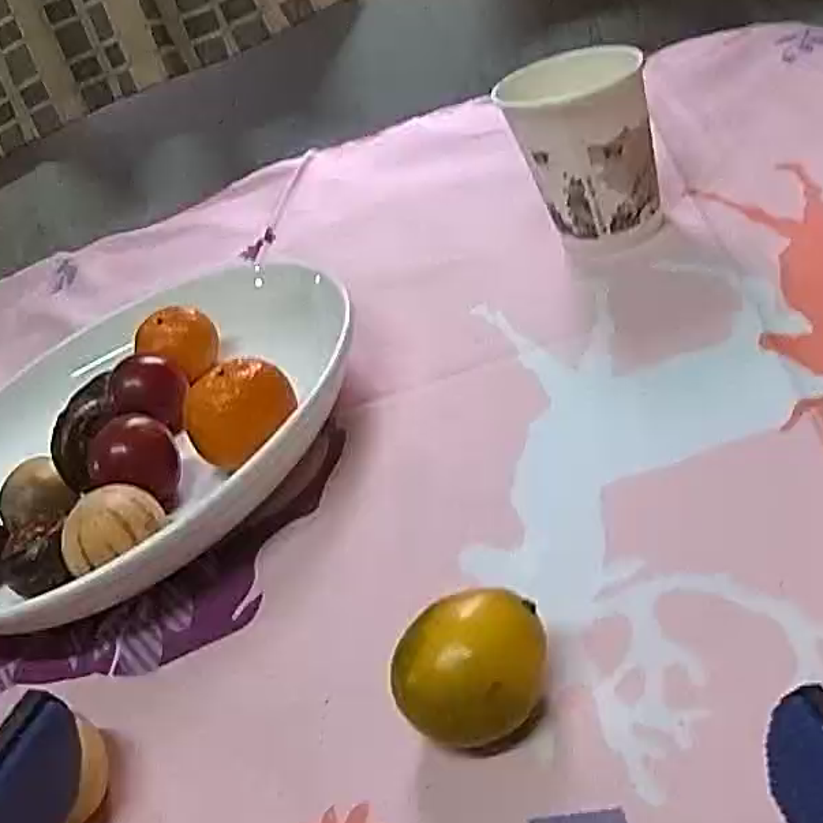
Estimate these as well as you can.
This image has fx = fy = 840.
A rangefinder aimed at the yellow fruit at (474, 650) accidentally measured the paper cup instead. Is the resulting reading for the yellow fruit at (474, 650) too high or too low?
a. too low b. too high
b
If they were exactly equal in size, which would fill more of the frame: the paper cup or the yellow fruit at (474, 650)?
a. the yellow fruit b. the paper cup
a
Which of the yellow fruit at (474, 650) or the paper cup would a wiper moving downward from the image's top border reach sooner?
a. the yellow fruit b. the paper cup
b
